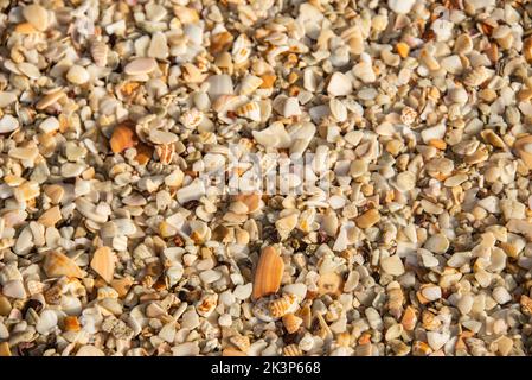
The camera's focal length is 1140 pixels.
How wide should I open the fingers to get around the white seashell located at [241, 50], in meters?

0.007

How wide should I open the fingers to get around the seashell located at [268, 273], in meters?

0.010

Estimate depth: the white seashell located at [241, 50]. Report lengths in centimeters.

45.6

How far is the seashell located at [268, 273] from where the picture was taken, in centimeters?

41.4

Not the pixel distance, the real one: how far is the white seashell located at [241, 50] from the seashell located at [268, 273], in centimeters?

9.7

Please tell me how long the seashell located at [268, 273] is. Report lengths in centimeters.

1.8

